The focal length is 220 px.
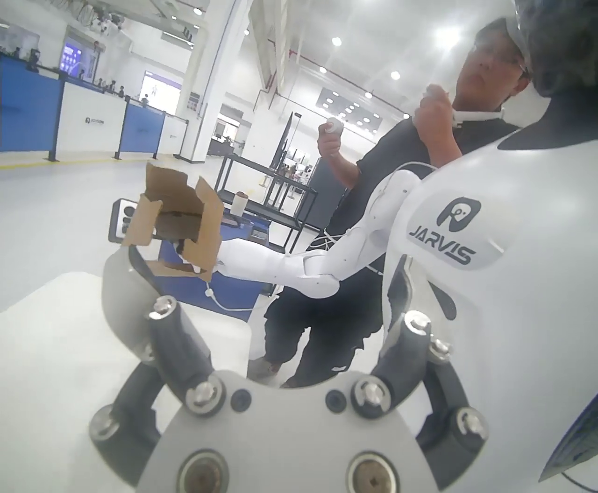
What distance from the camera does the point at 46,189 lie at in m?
2.23

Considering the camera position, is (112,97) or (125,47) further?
(125,47)

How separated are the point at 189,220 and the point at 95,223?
2617 millimetres

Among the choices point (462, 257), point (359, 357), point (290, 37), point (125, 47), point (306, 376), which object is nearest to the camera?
point (462, 257)

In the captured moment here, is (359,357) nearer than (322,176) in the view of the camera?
Yes

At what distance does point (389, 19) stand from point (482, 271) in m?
6.16

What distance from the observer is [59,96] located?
2603 millimetres

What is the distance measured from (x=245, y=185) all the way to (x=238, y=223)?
562.0cm

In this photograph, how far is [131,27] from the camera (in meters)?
4.79

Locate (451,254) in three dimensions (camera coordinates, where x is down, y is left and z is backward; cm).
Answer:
(0.7, -13.0, -17.6)

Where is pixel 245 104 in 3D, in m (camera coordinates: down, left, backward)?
(-4.387, 1.408, -6.773)

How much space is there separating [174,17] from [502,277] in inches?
292.26

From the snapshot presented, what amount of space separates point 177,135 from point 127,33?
8.387ft

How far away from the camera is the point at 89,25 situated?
12.616ft

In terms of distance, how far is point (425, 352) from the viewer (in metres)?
0.07

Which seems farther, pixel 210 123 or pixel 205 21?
pixel 210 123

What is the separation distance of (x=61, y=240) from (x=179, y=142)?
5230 mm

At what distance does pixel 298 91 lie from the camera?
6.63m

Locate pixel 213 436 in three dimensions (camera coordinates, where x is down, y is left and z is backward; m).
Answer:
(0.045, 0.018, -0.051)

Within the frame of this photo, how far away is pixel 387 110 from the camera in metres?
6.30

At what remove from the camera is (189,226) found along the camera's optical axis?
0.712 ft

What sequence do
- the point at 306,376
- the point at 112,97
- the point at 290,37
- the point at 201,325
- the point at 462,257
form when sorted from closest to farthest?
the point at 462,257, the point at 201,325, the point at 306,376, the point at 112,97, the point at 290,37

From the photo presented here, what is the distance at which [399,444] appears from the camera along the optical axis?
4.9 centimetres
